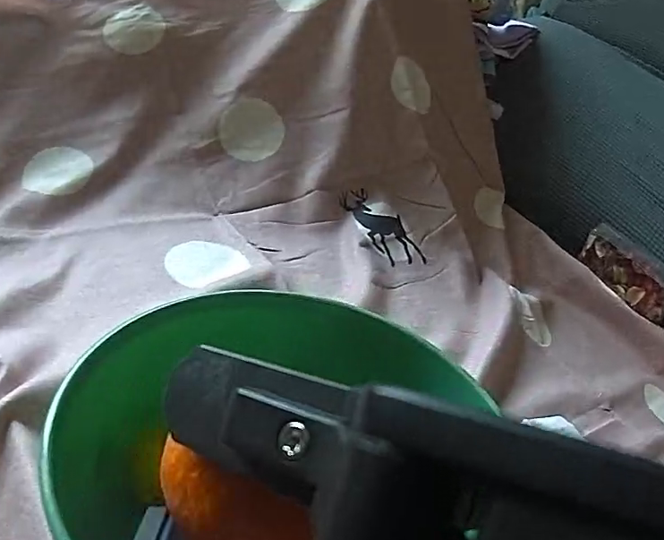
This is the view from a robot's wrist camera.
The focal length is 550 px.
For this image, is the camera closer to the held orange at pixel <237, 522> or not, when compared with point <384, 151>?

yes

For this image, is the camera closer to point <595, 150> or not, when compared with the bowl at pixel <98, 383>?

no

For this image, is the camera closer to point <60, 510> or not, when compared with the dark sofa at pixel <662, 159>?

yes

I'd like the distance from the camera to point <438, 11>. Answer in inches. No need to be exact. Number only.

24

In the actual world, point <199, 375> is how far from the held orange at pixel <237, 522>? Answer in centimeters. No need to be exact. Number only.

3

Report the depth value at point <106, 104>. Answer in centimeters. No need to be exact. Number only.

50

